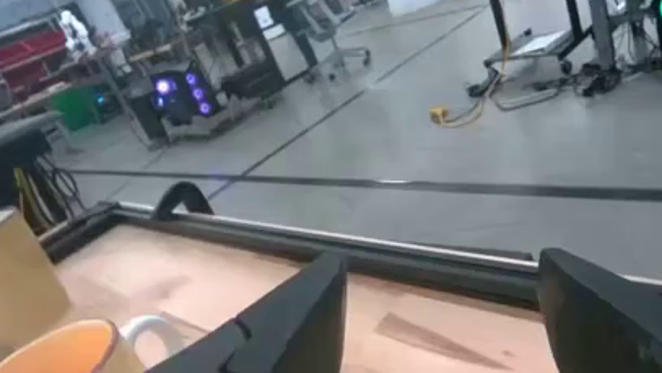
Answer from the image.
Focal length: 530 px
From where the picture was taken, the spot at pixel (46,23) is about 4607mm away.
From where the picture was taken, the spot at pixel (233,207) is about 2875mm away.
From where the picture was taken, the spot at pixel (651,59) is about 2408mm away.
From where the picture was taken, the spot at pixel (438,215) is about 2025mm away.
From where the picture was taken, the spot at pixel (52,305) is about 550mm away.
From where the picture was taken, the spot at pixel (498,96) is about 2882mm away.
